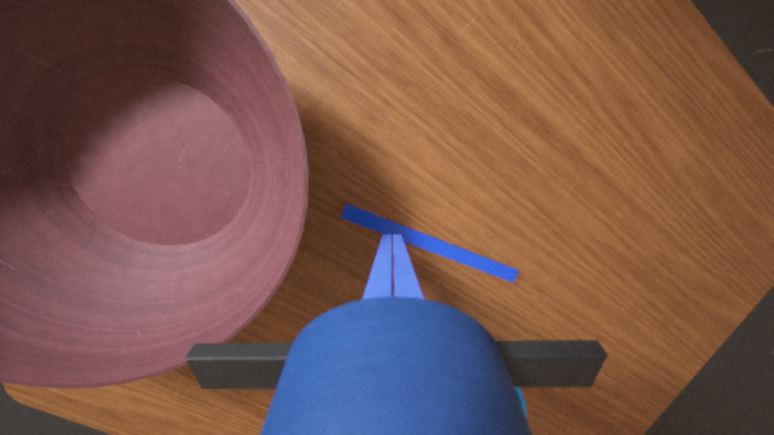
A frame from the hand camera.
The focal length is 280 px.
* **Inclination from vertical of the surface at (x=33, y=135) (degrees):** 48
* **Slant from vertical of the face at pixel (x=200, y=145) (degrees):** 90
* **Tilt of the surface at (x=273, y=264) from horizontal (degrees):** 67
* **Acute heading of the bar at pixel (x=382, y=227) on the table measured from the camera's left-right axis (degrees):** 23
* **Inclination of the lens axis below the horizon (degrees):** 75
